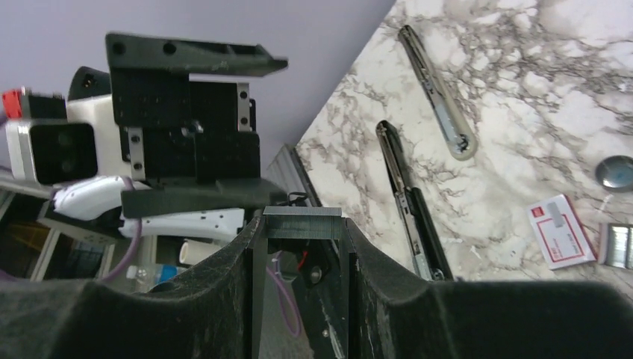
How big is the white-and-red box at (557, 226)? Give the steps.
Actual size ~ 6.7 cm
Opposite edges: (546, 199), (573, 265)
Size in pixels = sqrt((573 - 546)**2 + (265 - 199)**2) = 71 px
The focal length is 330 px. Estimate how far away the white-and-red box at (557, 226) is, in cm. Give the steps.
Distance from the camera = focal length * actual size / size in pixels = 330 * 6.7 / 71 = 31.1 cm
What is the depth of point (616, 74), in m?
0.33
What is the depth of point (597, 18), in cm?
35.7
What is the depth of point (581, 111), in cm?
34.2
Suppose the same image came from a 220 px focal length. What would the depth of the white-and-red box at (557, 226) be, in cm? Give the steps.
Distance from the camera = focal length * actual size / size in pixels = 220 * 6.7 / 71 = 20.8 cm
